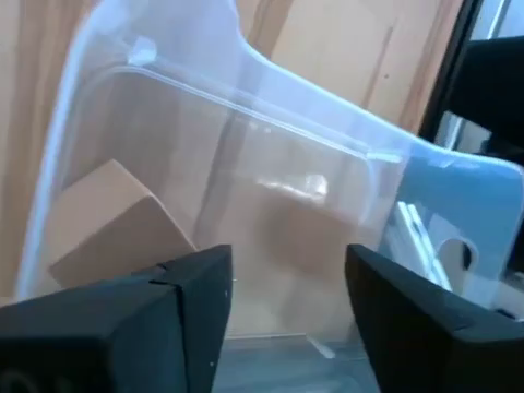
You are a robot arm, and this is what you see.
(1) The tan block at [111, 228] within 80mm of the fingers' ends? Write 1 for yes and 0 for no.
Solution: 1
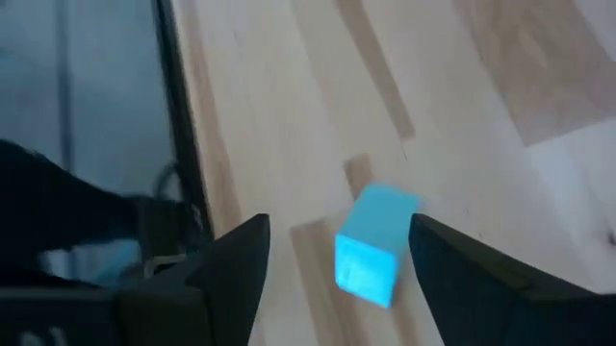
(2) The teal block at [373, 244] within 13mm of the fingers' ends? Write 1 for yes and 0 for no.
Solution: 0
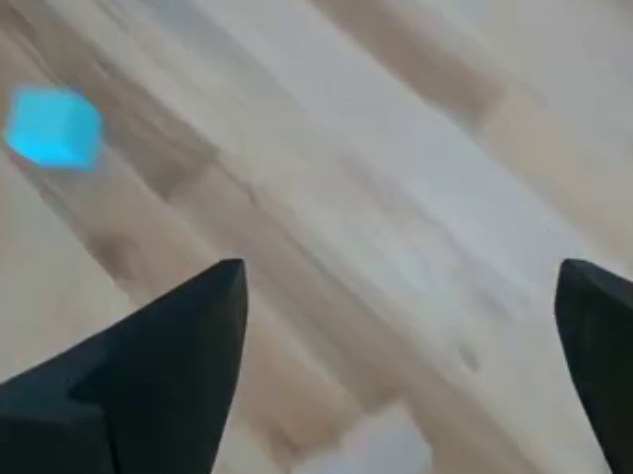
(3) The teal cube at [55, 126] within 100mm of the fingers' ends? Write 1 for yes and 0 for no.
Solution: 0
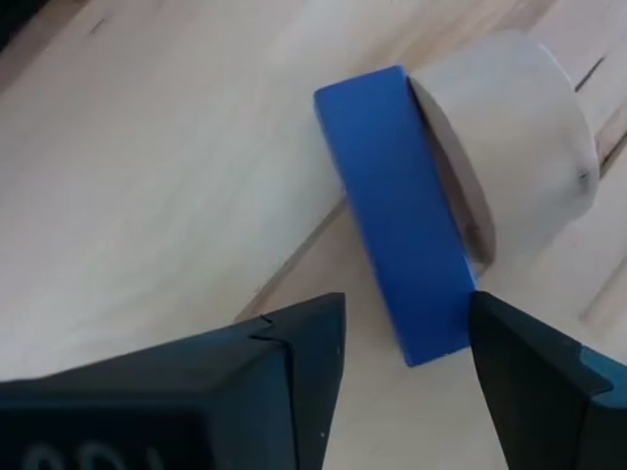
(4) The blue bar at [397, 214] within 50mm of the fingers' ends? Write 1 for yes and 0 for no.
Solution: 1
